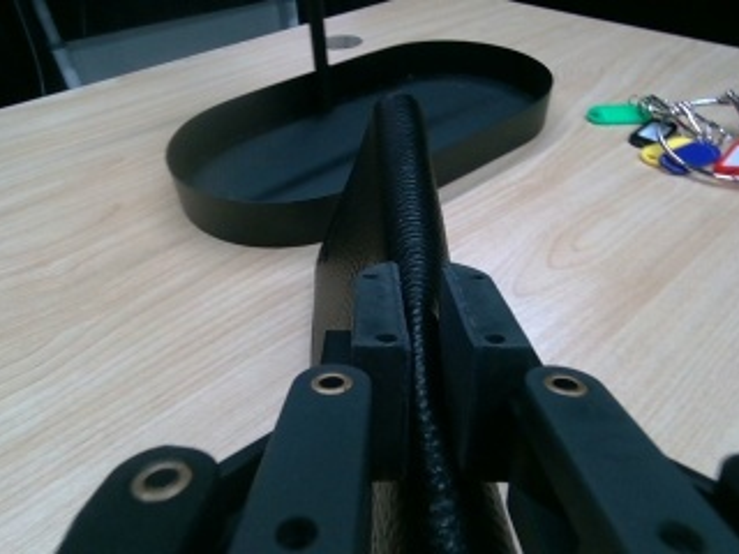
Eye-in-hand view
Locate a black tray with one point. (262, 213)
The spot at (504, 183) or the spot at (248, 335), farther from camera? Reply in plain English. Between the spot at (504, 183) and the spot at (248, 335), the more distant from the lens is the spot at (504, 183).
Is the distance from the camera to the spot at (599, 21) greater than the distance to the spot at (88, 261)? Answer yes or no. yes
